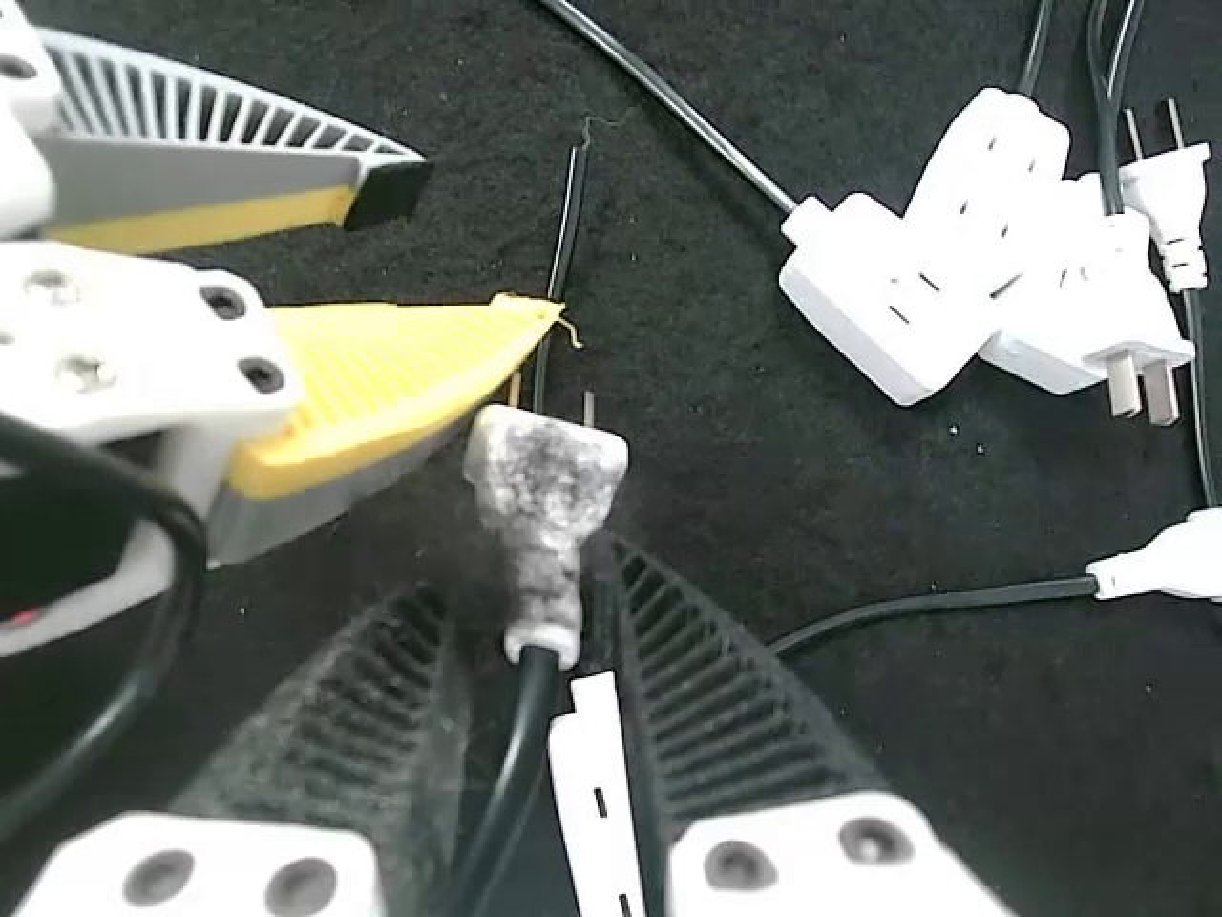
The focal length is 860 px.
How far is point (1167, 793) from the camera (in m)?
0.218
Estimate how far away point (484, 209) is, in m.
0.224
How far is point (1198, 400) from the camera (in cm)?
23.7
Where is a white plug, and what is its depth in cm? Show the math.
Position in the image: (860, 272)
Edge pixels: (794, 211), (961, 367)
Size in the image = sqrt((961 - 794)**2 + (367 - 211)**2) = 229 px
Real size ~ 5.7 cm
Depth = focal length * real size / size in the image = 860 * 5.7 / 229 = 21.4 cm
